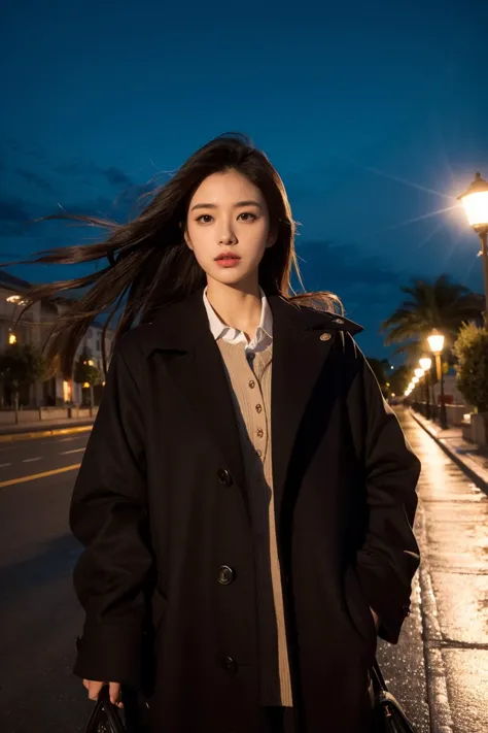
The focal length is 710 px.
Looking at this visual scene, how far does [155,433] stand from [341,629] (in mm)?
667

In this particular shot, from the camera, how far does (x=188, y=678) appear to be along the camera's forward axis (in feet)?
5.68

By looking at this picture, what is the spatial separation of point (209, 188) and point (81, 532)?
1.06 meters

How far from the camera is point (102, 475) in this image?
1832 mm

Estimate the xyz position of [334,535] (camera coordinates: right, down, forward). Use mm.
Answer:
(224, 420, 1776)

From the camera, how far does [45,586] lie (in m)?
5.96

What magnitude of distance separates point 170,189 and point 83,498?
984 millimetres

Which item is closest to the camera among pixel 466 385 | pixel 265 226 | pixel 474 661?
pixel 265 226

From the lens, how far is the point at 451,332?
154ft

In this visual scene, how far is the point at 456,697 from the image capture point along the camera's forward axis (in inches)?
143

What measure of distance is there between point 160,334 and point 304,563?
73cm

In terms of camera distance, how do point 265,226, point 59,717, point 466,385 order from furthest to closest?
point 466,385
point 59,717
point 265,226

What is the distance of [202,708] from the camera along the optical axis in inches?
68.1

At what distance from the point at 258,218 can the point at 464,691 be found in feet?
9.39

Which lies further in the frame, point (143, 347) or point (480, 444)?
point (480, 444)

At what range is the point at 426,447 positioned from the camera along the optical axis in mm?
21344

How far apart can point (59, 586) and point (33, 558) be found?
1.09 metres

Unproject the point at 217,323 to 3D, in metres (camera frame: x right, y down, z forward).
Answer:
(-0.08, -0.13, 2.07)

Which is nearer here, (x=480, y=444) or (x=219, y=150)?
(x=219, y=150)

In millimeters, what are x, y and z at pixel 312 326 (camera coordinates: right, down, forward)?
(196, -115, 2043)

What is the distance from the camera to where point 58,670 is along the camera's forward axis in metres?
4.12

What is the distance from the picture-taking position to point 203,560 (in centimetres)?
175

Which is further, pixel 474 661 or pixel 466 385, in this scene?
pixel 466 385
